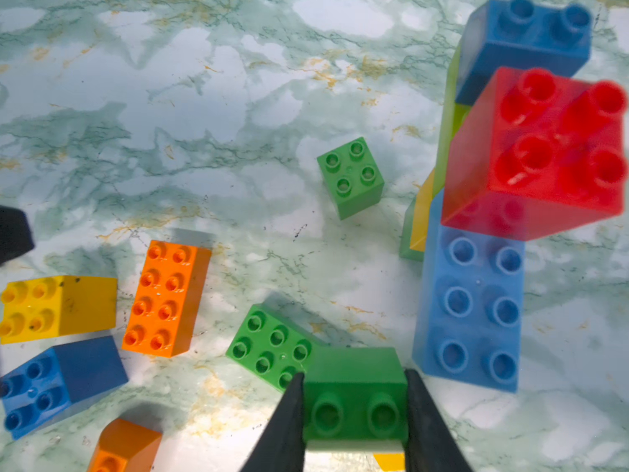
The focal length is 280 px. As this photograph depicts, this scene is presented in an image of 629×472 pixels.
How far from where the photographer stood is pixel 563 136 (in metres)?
0.07

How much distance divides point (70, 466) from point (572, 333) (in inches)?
12.99

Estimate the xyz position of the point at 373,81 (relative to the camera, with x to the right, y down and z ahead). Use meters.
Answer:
(0.049, -0.116, 0.219)

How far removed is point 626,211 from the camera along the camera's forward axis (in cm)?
17.8

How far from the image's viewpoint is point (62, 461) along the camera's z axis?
19.7cm

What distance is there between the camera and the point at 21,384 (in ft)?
0.55

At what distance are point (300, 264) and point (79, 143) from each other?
19.7 cm

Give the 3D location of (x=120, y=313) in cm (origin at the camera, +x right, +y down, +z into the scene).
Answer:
(-13.2, 4.9, 21.0)

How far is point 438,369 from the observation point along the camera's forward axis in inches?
3.68

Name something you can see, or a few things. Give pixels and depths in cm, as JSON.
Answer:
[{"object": "small green brick", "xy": [354, 370], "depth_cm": 9.3}, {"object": "red brick", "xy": [535, 156], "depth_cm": 6.6}]

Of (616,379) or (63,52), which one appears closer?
(616,379)

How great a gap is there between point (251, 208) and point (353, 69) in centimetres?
13.3

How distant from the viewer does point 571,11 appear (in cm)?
7.2

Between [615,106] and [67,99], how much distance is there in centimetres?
33.8

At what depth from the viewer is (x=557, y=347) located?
170mm

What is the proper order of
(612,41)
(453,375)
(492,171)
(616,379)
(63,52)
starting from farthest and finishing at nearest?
(63,52) > (612,41) > (616,379) > (453,375) > (492,171)

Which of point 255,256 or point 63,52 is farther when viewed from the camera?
point 63,52

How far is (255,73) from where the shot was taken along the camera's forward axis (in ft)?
0.76
